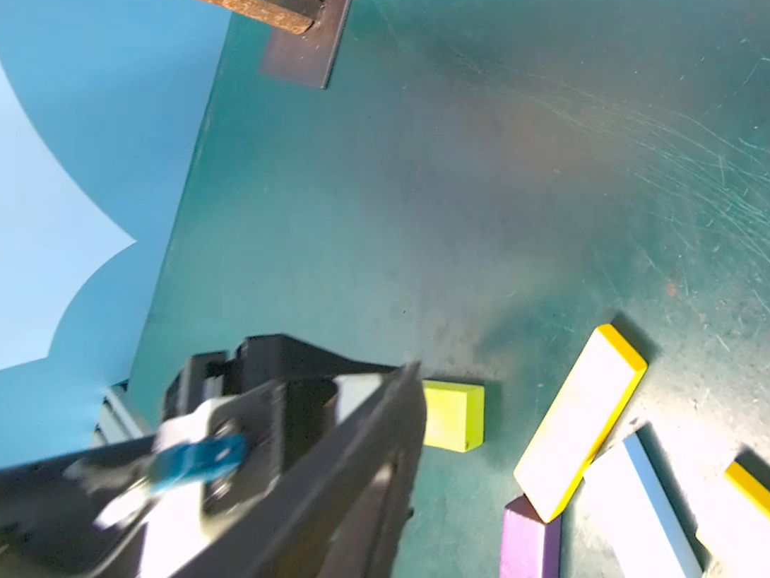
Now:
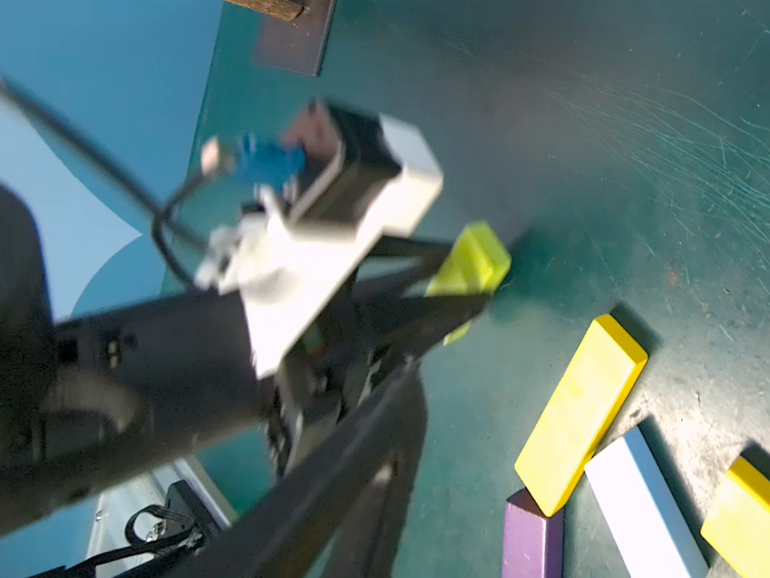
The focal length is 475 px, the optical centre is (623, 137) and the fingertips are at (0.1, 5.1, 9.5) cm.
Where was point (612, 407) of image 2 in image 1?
[611, 414]
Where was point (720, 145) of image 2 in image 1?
[720, 164]
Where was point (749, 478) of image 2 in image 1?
[744, 482]
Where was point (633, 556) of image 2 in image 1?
[629, 563]
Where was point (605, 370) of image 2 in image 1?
[606, 378]
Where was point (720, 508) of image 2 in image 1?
[715, 512]
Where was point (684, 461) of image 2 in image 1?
[680, 468]
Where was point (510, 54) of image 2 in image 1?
[518, 72]
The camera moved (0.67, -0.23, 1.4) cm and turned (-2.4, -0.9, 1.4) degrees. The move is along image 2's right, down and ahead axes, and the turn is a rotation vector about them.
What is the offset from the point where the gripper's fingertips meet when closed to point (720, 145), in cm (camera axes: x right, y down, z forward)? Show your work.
In image 1: (720, 164)
Lens distortion: small
With the camera's turn undone = (720, 164) rotated by (2.4, 0.9, -1.4) degrees = (728, 142)
Shift in x = 728 - 720 = 8 px, too small to triangulate
Estimated depth: about 23.3 cm
Right of the camera = (x - centre x) * depth / focal length = (720 - 623) * 23.3 / 475 = 4.8 cm
Down from the camera = (y - centre y) * depth / focal length = (145 - 137) * 23.3 / 475 = 0.4 cm
From the fingertips = (right, down, depth) - fingertips = (4.8, 0.4, 23.3) - (0.1, 5.1, 9.5) = (4.7, -4.7, 13.8) cm
Would closing now pinch that exact spot? no
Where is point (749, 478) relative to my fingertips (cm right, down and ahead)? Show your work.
In image 1: (744, 482)
Lens distortion: small
With the camera's turn undone = (744, 482) rotated by (2.4, 0.9, -1.4) degrees = (756, 451)
Shift in y = 451 - 478 = -27 px
Pixels from centre = 451 - 137 = 314 px
Depth = (focal length * move down - pixels from centre * move ahead) / shift = (475 * (-0.23) - 314 * 1.4) / (-27) = (-109.25 - 439.6) / (-27) = -548.85 / (-27) = 20.3 cm
Right of the camera: about 5.4 cm
Down from the camera: about 13.6 cm
From the fingertips = (right, down, depth) - fingertips = (5.4, 13.6, 20.3) - (0.1, 5.1, 9.5) = (5.3, 8.5, 10.8) cm
Would closing now pinch that exact spot? no
